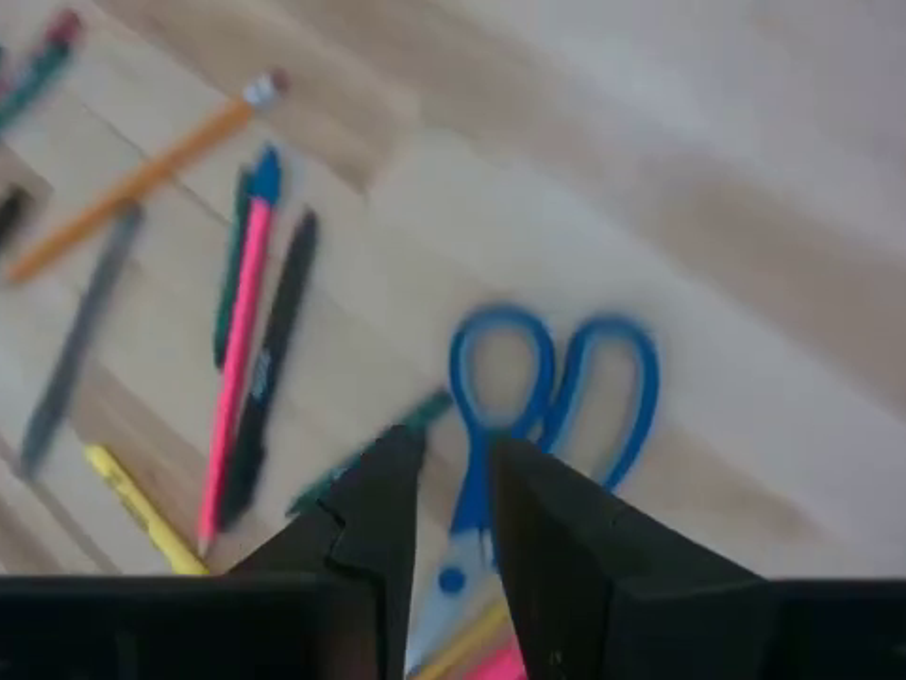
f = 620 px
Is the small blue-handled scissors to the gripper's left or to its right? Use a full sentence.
To bring the tool in line with the small blue-handled scissors, nudge it right.
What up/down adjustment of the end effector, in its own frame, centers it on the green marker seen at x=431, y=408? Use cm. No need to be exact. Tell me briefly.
Shift 5 cm down.
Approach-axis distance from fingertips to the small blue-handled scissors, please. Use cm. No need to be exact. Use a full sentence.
To be level with the small blue-handled scissors, the gripper must still advance 11 cm.
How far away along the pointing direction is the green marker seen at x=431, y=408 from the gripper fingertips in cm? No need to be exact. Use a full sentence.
Only counting the approach direction, the green marker seen at x=431, y=408 is forward of the fingertip plane by 13 cm.
